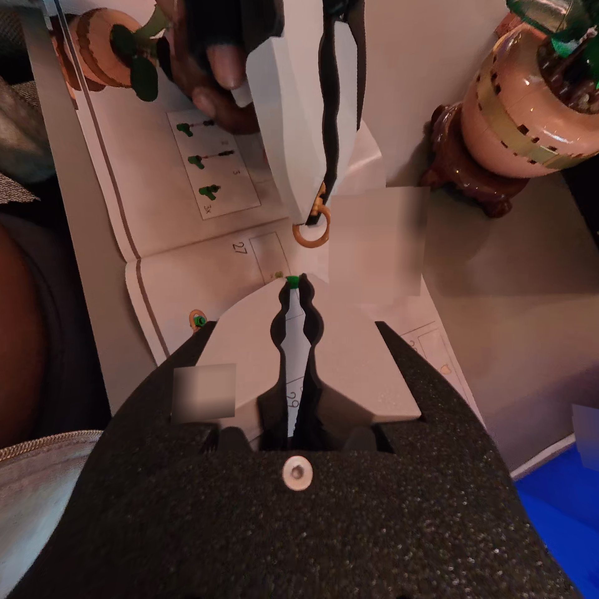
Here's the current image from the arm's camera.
(1) Is the point at (275, 203) nearer the camera than the point at (325, 380), or is it the reverse?
Solution: The point at (325, 380).
(2) Can you tell how far the point at (270, 442) is from the camera?
Solution: 14.1cm.
(3) What's the depth to the point at (415, 355)?
Solution: 8.1cm.
(4) What is the distance between the camera and the point at (478, 142)?
Solution: 14.9cm.
(5) Guess how far the point at (576, 188) is from the lens.
Solution: 21.4cm.
(6) Check whether the distance from the camera to the point at (468, 421) exceeds 9cm. (Y/N)
Solution: N.
(7) So how far is the point at (576, 188) from the point at (325, 380)?
Solution: 29.4cm.
